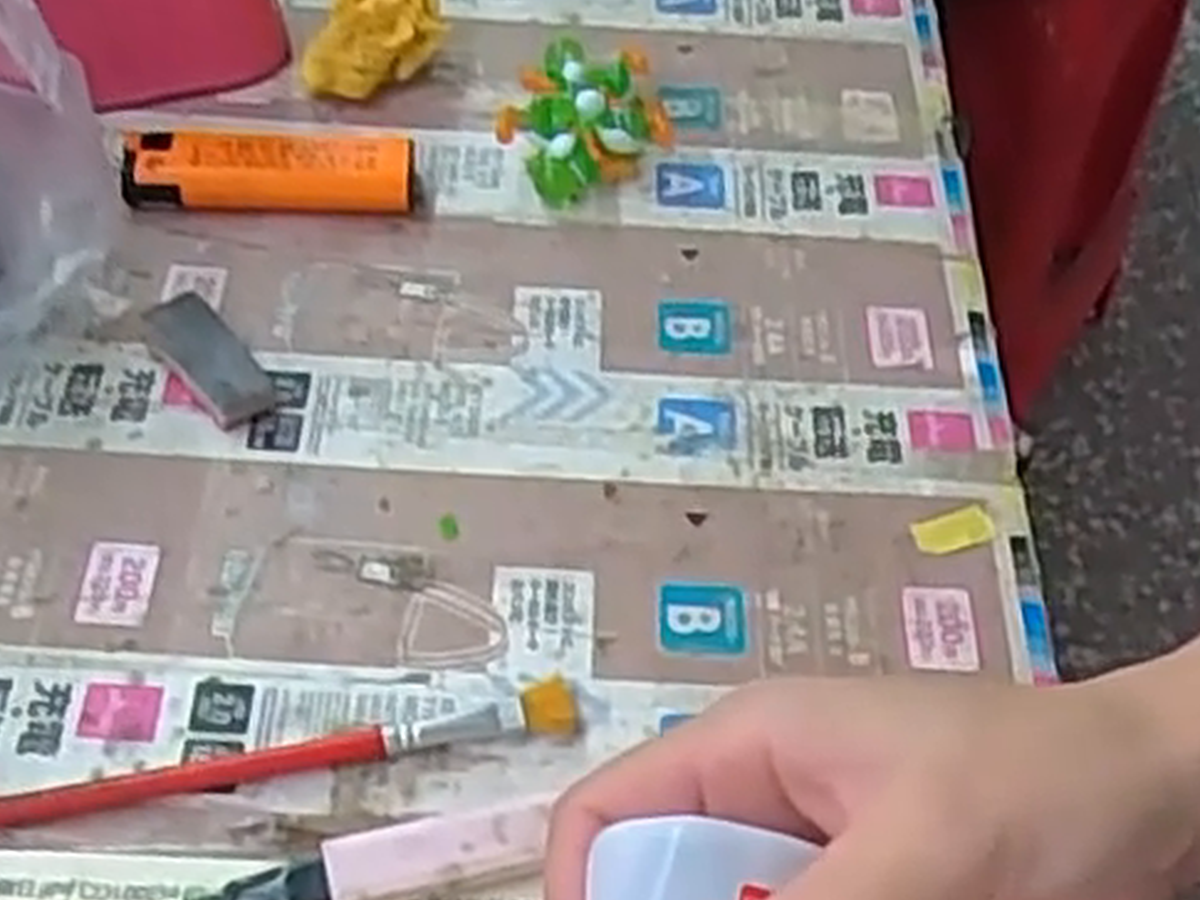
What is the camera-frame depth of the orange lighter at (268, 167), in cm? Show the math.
Edges: (120, 169), (416, 175)
Real size across the line of sight ≈ 8.2 cm
Size in pixels = √((416 − 120)² + (175 − 169)²) = 296 px
Focal length ≈ 1550 px
Distance = focal length × real size ÷ size in pixels = 1550 × 8.2 ÷ 296 = 42.9 cm
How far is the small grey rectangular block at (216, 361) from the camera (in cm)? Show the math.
Edges: (157, 303), (262, 416)
Real size across the line of sight ≈ 3.9 cm
Size in pixels = √((262 − 157)² + (416 − 303)²) = 154 px
Distance = focal length × real size ÷ size in pixels = 1550 × 3.9 ÷ 154 = 39.3 cm
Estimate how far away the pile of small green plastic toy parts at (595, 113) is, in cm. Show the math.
Edges: (505, 145), (639, 55)
Real size across the line of sight ≈ 4.7 cm
Size in pixels = √((639 − 505)² + (145 − 55)²) = 161 px
Distance = focal length × real size ÷ size in pixels = 1550 × 4.7 ÷ 161 = 45.2 cm
